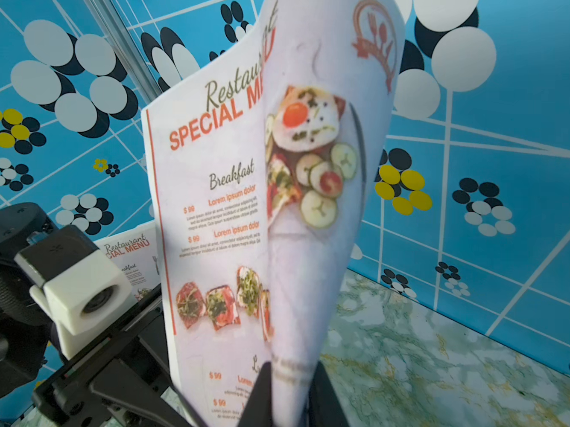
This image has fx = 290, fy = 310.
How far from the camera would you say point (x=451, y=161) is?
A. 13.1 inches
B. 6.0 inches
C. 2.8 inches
A
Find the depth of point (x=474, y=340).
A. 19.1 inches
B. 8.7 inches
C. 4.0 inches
A
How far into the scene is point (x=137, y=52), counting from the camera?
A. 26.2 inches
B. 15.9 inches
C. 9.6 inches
A
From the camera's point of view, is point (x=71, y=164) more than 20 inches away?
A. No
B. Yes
B
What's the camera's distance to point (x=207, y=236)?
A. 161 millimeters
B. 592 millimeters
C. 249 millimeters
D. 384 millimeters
A
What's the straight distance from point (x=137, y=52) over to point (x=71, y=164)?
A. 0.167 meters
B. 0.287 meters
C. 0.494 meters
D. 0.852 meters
B
